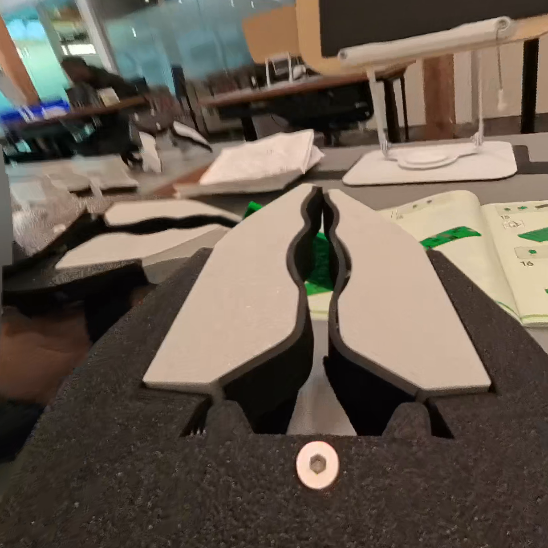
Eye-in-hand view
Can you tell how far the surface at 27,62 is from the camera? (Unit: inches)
The depth is 179.0 in.
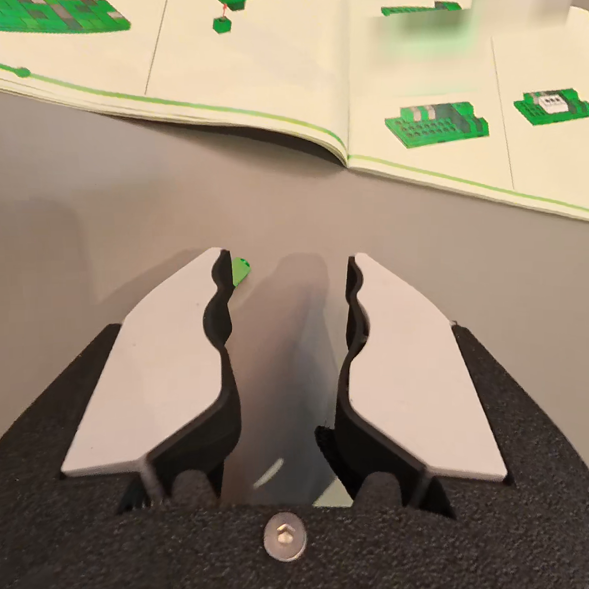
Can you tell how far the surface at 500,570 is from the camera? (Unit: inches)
The depth is 1.9 in.
